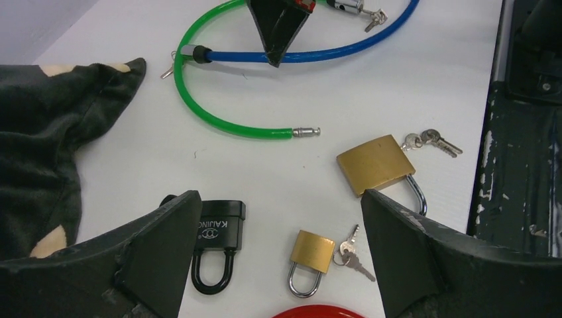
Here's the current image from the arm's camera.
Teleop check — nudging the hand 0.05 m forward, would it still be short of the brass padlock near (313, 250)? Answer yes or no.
No
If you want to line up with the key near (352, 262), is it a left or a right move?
To bring the tool in line with the key near (352, 262), nudge it right.
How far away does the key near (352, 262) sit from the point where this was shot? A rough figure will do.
The depth of the key near (352, 262) is 0.27 m.
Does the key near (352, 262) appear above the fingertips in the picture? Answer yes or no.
No.
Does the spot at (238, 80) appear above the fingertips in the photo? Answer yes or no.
Yes.
